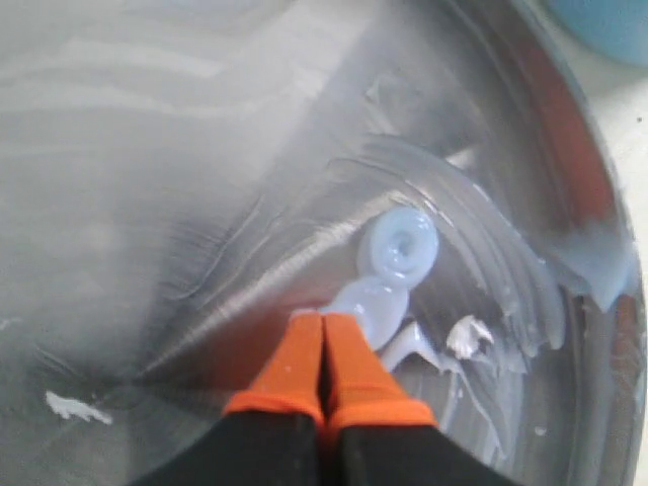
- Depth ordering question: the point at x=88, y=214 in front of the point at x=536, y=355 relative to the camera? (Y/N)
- Y
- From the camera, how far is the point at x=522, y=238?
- It's 5.3 inches away.
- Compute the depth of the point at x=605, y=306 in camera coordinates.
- That's 5.2 inches.
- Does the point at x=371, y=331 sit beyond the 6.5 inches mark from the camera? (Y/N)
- N
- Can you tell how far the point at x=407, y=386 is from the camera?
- 5.1 inches.
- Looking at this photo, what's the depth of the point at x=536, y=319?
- Maybe 5.4 inches.
